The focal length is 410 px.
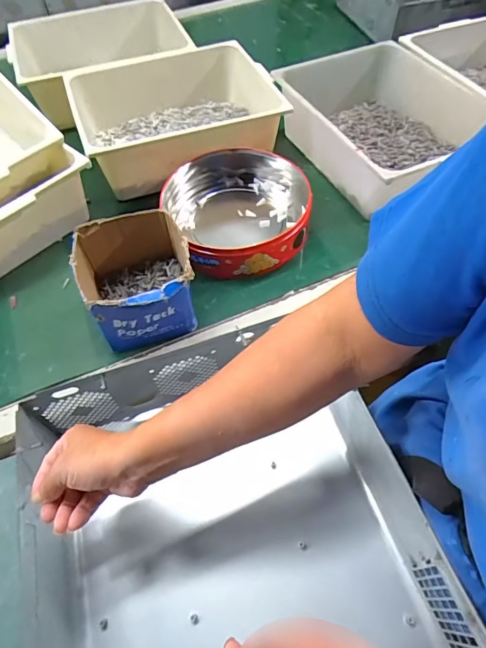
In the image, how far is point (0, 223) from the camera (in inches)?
22.69

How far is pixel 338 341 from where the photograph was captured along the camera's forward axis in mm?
299

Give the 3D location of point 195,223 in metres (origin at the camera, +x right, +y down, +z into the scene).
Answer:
(-0.083, -0.174, 0.714)

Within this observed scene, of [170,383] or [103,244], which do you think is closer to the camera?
[170,383]

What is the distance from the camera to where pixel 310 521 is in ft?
1.42

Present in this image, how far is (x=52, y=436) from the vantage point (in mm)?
443

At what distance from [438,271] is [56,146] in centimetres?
64.8

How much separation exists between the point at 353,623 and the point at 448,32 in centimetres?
105.9

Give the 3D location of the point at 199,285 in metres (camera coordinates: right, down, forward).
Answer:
(-0.068, -0.060, 0.650)

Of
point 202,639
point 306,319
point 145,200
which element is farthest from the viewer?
point 145,200

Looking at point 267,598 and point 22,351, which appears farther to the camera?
point 22,351

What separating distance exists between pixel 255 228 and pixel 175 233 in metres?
0.21

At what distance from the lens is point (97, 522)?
43.4cm

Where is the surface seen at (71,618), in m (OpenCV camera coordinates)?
(-0.163, 0.280, 0.390)

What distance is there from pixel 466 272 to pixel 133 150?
0.59 m

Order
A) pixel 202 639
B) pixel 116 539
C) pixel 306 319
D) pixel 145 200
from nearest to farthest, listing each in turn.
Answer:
pixel 306 319
pixel 202 639
pixel 116 539
pixel 145 200

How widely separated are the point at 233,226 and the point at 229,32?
0.91 m

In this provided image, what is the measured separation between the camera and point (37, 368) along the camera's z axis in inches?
22.16

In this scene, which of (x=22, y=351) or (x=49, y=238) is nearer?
(x=22, y=351)

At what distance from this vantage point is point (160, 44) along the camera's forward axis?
100.3cm

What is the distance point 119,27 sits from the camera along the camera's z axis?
100.6cm

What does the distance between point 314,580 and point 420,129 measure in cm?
78.9

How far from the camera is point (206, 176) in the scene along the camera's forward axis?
29.78 inches
